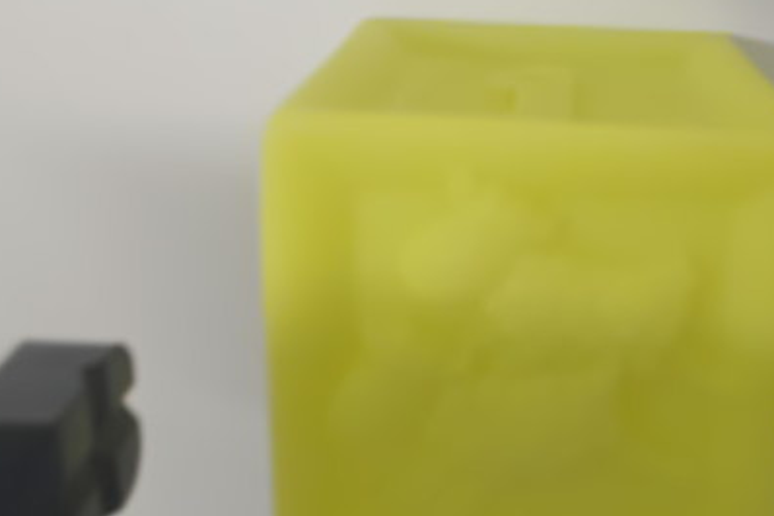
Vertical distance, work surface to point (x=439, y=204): 50 mm
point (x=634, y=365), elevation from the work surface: 49 mm
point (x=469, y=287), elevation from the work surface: 50 mm
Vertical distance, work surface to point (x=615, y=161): 49 mm
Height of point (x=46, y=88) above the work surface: 0 mm
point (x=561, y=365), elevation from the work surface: 50 mm
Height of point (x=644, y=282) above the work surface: 49 mm
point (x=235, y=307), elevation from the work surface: 0 mm
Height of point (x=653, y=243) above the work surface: 49 mm
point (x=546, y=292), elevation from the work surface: 50 mm
